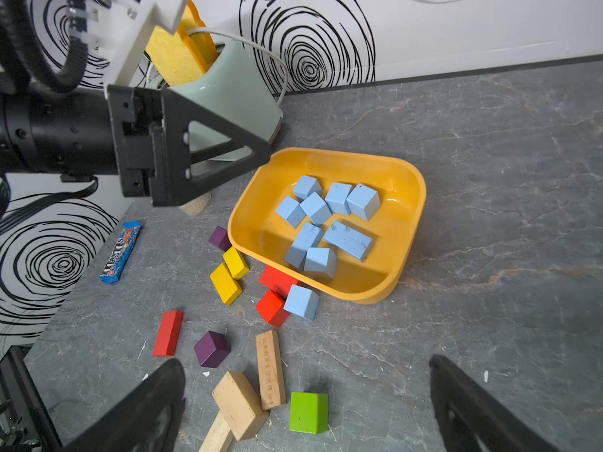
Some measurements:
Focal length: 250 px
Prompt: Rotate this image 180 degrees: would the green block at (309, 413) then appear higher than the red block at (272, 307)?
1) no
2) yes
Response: 2

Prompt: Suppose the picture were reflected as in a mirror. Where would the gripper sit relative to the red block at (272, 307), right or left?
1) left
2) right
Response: 1

